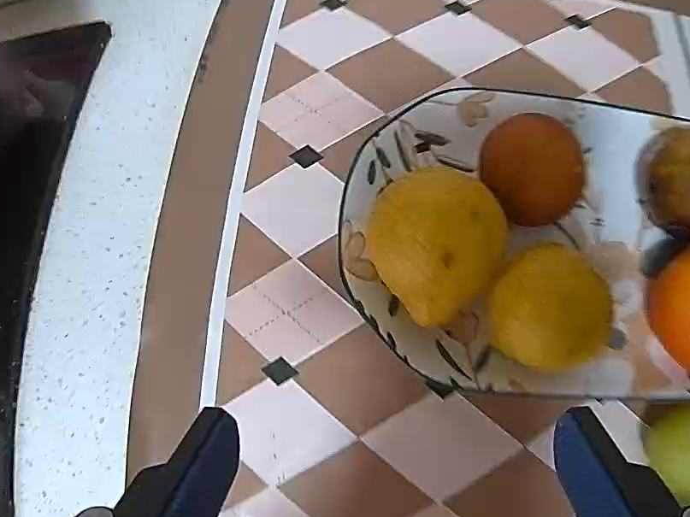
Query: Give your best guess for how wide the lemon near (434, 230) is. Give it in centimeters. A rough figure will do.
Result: 6
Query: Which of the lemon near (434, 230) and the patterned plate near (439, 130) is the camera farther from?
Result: patterned plate
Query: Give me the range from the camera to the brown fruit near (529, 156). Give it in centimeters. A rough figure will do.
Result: 22
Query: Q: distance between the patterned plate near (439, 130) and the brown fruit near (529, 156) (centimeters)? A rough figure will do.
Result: 6
